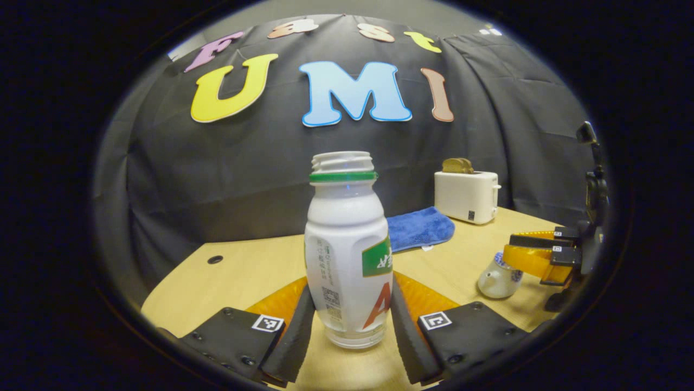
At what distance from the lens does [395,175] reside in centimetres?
56.6

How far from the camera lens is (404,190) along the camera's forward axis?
0.588 m

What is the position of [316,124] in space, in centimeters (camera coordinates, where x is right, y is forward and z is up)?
(-9.4, 46.8, 25.3)

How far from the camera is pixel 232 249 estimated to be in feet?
1.509

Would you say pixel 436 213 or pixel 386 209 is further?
pixel 386 209

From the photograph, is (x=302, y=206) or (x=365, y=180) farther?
(x=302, y=206)

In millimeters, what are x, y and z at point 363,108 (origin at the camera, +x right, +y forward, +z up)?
(49, 481, 323)

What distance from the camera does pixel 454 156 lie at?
638 mm

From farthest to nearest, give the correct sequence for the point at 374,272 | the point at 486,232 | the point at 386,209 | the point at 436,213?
the point at 386,209
the point at 436,213
the point at 486,232
the point at 374,272

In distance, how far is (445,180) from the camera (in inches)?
20.93

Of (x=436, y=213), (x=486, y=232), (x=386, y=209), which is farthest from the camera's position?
(x=386, y=209)

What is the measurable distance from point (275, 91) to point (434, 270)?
69.7 centimetres

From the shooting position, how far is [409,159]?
1.856 ft

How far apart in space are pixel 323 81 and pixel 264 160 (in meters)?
0.347

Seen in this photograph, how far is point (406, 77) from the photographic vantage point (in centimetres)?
49.9

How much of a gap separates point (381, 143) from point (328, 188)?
0.496 meters

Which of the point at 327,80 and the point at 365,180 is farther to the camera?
the point at 327,80

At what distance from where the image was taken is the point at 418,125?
21.69 inches

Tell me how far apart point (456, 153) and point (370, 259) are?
777mm

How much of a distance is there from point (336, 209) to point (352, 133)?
18.77 inches

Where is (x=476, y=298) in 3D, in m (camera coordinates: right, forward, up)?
(0.208, 0.176, -0.183)

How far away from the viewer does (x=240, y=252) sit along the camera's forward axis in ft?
1.445

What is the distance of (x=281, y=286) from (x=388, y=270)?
0.983 feet
